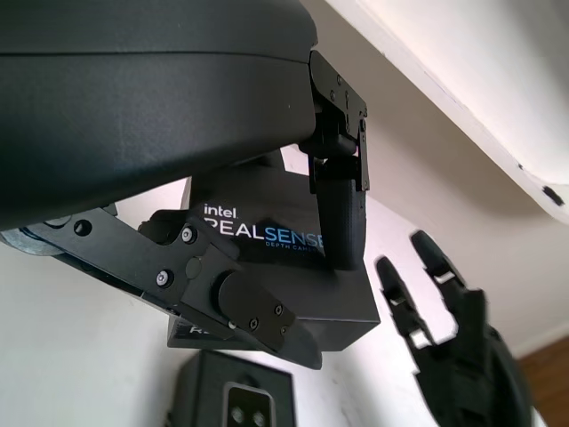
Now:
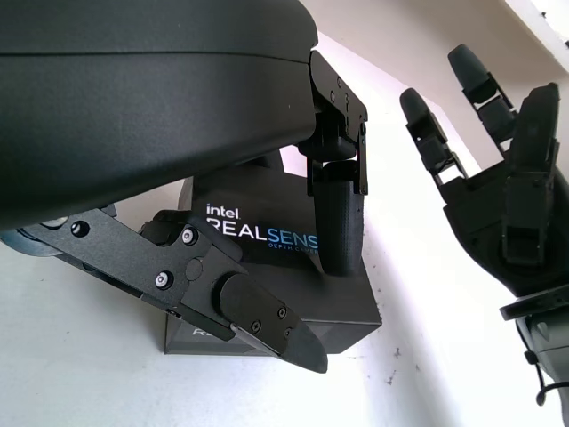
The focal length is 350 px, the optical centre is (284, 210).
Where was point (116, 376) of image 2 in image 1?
out of view
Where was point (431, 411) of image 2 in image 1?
out of view
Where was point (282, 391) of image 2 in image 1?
out of view
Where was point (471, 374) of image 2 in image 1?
out of view
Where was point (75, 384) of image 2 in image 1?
out of view
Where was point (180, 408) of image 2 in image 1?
out of view
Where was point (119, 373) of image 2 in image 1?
out of view
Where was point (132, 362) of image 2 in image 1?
out of view
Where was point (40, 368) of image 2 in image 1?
out of view
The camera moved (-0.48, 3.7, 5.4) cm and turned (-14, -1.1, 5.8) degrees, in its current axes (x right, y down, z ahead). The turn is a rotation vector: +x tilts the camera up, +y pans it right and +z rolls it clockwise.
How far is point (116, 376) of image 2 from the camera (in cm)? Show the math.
Match in image 1: out of view, so can't triangulate
Depth ≈ 17.0 cm
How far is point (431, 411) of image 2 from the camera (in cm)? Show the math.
Match in image 1: out of view, so can't triangulate
Depth ≈ 26.1 cm
